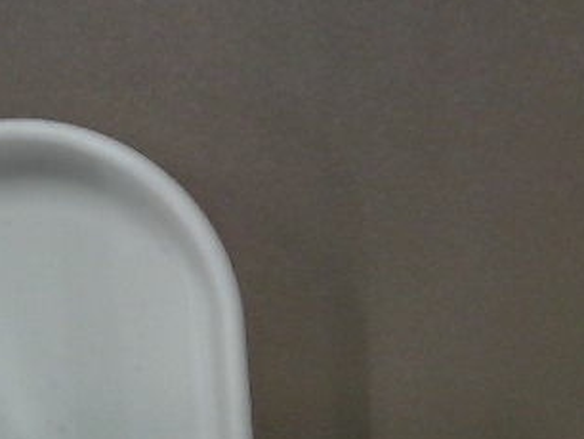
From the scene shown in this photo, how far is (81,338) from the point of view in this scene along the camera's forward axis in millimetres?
144

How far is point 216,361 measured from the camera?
14.6 cm

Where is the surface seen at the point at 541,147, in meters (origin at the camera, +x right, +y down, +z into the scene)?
(0.039, -0.011, 0.145)

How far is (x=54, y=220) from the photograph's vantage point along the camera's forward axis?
14.2 cm

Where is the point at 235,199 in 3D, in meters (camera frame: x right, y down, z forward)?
(-0.009, -0.003, 0.145)

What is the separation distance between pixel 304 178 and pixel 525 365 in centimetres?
4.8

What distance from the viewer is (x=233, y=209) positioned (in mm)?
146

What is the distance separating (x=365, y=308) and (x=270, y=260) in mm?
18

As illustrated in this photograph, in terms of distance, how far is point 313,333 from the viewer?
149 millimetres

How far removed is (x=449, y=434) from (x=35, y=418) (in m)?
0.070

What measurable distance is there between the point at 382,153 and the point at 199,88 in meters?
0.031

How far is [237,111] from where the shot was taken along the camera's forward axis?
0.470 ft

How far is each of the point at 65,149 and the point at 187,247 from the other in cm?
2.5

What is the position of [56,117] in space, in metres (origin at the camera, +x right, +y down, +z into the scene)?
(-0.039, -0.017, 0.143)

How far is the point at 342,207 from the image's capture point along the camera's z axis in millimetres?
146

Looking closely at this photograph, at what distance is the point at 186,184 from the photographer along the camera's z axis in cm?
14.5

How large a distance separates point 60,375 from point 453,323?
66 millimetres

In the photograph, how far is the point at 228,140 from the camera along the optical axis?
144 millimetres
